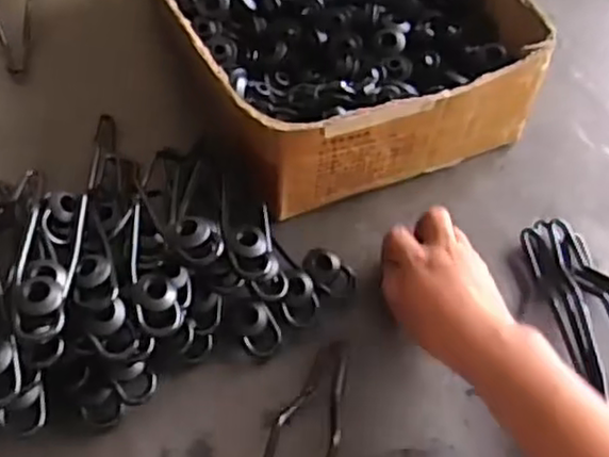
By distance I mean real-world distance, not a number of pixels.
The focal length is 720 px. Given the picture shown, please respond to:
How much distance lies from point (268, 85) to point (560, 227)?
30.7 cm

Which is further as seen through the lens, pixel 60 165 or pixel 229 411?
pixel 60 165

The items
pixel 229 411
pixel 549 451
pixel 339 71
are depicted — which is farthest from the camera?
pixel 339 71

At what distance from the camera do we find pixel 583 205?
72.0 cm

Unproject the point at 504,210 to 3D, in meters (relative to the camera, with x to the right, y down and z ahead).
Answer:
(0.190, -0.019, 0.705)

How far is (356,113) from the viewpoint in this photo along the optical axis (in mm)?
598

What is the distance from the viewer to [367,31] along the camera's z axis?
72.2 cm

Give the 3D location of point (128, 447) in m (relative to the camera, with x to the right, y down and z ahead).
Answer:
(-0.137, 0.168, 0.566)

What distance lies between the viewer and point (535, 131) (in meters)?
0.774

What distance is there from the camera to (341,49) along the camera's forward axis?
0.714 metres

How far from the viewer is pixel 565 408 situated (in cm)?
47.5

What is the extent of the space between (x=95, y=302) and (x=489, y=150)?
0.418m

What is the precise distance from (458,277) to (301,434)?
17.2cm

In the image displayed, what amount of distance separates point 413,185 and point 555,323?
0.184 meters

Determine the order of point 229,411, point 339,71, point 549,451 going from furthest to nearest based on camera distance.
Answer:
1. point 339,71
2. point 229,411
3. point 549,451

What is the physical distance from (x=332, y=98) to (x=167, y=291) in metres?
0.221

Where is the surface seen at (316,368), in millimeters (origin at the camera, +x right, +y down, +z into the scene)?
(9, 112, 604)

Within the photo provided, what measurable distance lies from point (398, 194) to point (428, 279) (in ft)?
0.505

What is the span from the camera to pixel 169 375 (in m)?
0.591

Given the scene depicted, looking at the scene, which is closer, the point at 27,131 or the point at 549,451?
the point at 549,451

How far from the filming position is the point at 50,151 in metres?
0.732

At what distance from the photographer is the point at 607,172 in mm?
746
